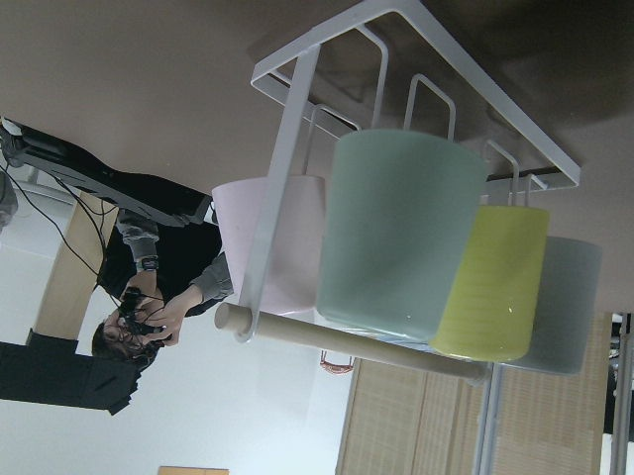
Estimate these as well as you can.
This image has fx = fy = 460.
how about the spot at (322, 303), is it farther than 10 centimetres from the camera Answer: Yep
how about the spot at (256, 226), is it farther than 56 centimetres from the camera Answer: Nope
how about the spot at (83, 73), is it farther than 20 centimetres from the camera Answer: Yep
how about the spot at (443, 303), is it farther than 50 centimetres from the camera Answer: Nope
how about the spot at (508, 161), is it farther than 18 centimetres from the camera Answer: Yep
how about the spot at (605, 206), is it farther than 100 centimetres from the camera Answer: Nope
